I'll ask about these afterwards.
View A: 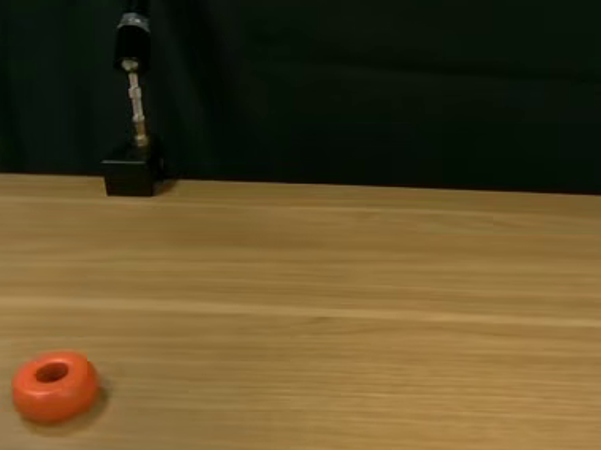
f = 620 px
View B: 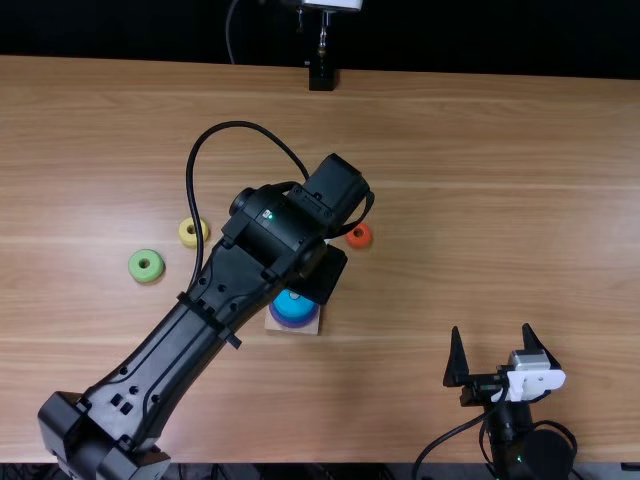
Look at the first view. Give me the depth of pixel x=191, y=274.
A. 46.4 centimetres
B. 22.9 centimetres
A
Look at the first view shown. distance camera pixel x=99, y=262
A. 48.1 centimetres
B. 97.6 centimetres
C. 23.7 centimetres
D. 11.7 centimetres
A
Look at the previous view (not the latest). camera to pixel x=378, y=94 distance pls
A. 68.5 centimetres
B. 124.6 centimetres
A
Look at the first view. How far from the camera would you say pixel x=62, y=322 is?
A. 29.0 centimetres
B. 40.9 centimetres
B
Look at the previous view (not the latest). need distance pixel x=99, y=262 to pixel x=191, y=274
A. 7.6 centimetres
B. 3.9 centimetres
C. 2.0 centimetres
A
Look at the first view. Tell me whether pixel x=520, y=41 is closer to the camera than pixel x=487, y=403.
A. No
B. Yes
A
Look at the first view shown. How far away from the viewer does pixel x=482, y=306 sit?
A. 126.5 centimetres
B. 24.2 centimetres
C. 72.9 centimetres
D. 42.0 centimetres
D
